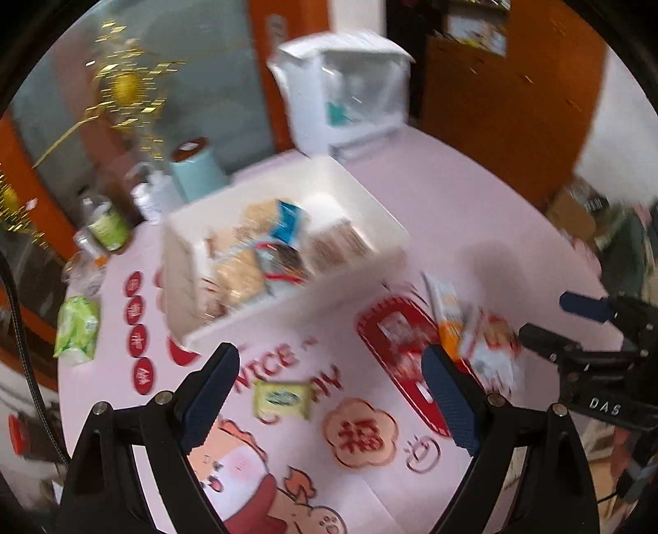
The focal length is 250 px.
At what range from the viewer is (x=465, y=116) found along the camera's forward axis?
1.454 metres

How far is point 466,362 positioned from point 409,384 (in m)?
0.084

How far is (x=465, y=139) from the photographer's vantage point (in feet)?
5.215

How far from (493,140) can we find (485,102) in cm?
29.6

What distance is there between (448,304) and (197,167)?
0.511 metres

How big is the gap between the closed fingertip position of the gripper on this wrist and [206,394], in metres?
0.069

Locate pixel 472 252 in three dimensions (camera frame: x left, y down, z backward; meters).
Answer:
(-0.248, -0.046, -0.383)

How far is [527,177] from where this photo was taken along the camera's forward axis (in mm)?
1272

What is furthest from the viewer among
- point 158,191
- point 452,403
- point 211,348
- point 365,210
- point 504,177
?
point 504,177

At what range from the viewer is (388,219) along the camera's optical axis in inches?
12.57

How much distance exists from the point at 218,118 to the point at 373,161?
0.390 meters

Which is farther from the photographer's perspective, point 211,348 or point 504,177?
point 504,177

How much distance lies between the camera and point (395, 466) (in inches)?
8.86

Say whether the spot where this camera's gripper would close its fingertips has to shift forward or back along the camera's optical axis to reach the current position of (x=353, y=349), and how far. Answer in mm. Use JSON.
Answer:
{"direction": "forward", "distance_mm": 182}

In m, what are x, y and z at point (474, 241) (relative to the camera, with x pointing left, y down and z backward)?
(-0.263, -0.066, -0.394)

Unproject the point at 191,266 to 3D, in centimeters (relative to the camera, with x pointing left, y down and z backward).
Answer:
(24.0, -2.2, -40.4)

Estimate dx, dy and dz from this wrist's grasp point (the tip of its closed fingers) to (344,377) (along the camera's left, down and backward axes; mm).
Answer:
(-22, 86, -163)

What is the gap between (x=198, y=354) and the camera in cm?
32.0

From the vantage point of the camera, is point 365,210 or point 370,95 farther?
point 370,95

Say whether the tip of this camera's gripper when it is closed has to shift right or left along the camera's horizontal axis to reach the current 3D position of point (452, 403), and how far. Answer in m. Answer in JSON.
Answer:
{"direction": "right", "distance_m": 0.047}

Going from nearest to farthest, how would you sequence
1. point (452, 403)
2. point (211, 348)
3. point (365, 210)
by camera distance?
point (452, 403)
point (211, 348)
point (365, 210)

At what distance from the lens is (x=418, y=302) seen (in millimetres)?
341

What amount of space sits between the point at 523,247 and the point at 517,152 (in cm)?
152.9

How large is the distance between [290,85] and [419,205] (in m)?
0.363

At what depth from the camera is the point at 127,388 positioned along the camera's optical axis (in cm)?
28.8

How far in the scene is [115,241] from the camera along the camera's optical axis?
1.400ft

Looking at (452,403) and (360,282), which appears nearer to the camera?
(452,403)
